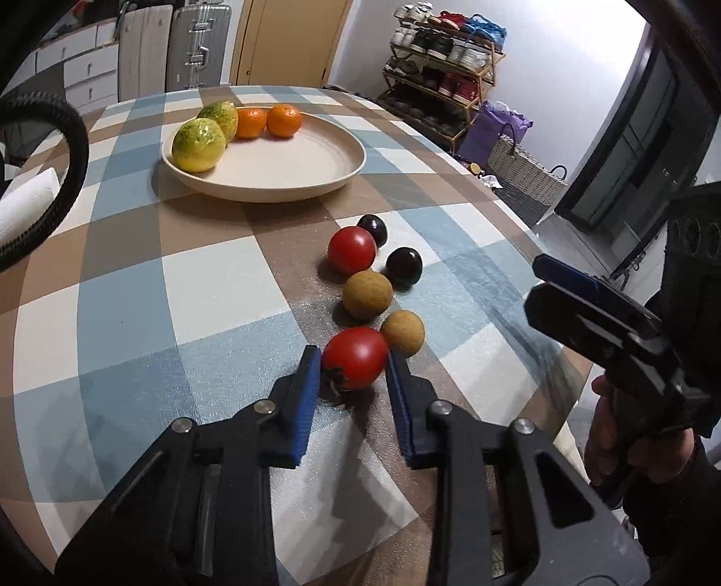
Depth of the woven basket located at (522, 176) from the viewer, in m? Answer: ~0.971 m
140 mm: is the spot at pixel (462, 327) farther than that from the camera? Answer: Yes
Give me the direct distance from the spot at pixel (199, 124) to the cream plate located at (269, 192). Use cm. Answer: ~10.4 cm
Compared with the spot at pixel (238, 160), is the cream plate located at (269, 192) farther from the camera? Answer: No
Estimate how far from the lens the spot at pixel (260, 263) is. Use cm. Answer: ~18.0 cm
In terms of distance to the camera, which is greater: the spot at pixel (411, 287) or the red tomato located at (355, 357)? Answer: The spot at pixel (411, 287)
